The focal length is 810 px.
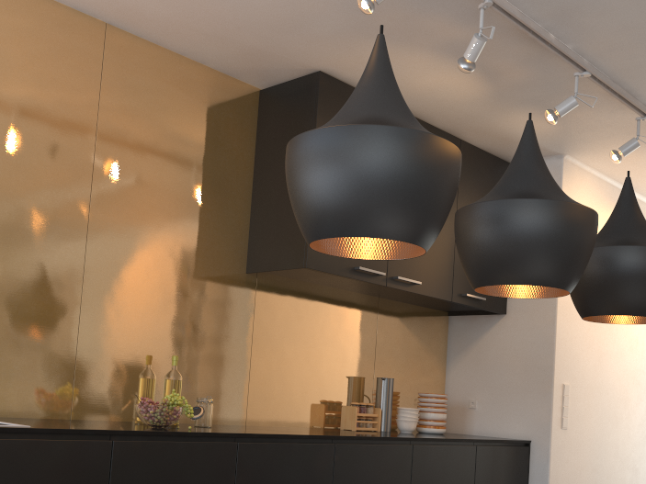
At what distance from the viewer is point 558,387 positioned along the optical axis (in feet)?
17.3

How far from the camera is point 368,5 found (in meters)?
3.14

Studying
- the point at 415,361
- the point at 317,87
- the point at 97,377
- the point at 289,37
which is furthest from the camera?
the point at 415,361

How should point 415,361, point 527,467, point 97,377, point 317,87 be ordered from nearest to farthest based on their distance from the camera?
point 97,377 → point 317,87 → point 527,467 → point 415,361

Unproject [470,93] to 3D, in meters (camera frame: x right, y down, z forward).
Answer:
(0.81, -0.81, 4.59)

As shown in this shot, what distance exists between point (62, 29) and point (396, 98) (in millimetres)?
2465

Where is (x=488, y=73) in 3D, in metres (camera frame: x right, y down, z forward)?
(0.85, -0.86, 4.32)

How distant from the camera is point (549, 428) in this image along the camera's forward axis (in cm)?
518

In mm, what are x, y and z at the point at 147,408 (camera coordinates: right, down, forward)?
(-745, 703, 3381)

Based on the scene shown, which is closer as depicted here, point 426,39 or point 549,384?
point 426,39

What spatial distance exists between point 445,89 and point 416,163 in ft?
9.59

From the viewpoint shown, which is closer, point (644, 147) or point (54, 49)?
point (54, 49)

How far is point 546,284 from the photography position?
7.43ft

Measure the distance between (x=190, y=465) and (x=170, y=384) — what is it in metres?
0.71

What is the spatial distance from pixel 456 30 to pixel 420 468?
2.27 metres

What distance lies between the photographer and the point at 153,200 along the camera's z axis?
4.12 m

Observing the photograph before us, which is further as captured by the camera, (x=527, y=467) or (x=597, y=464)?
(x=597, y=464)

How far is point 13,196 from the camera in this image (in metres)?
3.59

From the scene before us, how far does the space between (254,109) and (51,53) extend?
122 cm

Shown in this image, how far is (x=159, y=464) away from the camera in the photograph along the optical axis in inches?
125

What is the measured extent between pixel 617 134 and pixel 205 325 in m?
2.77

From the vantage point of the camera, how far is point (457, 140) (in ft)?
17.3

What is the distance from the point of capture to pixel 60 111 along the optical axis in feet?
12.5
